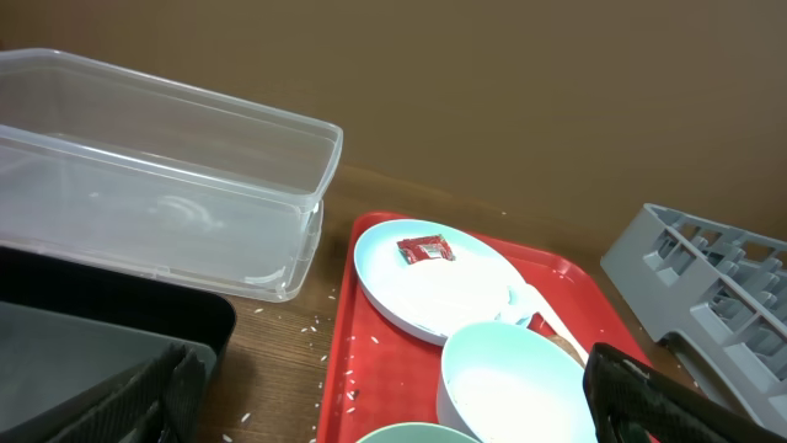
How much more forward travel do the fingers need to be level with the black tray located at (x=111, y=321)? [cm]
Estimated 14.0 cm.
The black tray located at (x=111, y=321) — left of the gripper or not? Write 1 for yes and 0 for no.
1
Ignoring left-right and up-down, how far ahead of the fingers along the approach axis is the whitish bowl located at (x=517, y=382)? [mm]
About 151 mm, forward only.
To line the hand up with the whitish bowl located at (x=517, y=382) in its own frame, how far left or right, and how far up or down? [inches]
Move the gripper 3.7 in right and 6.8 in down.
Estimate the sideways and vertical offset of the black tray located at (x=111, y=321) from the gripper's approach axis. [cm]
To center the black tray located at (x=111, y=321) on the tool axis, the gripper moves 19.2 cm left and 10.6 cm down.
